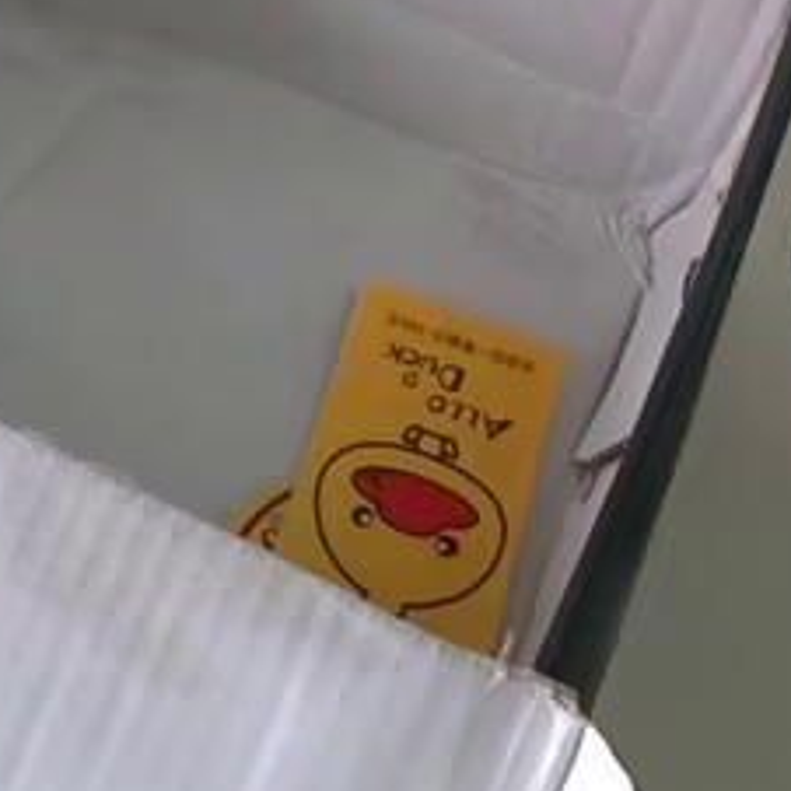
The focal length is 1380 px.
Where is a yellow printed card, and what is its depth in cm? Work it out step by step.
Pixel: (418, 477)
Edge pixels: (317, 425), (531, 503)
Size in the image = √((531 − 317)² + (503 − 425)²) = 228 px
Real size ≈ 3.8 cm
Distance from the camera = focal length × real size ÷ size in the image = 1380 × 3.8 ÷ 228 = 23.0 cm
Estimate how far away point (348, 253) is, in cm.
25.5
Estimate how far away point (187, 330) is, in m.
0.25
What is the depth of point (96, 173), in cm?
26.6
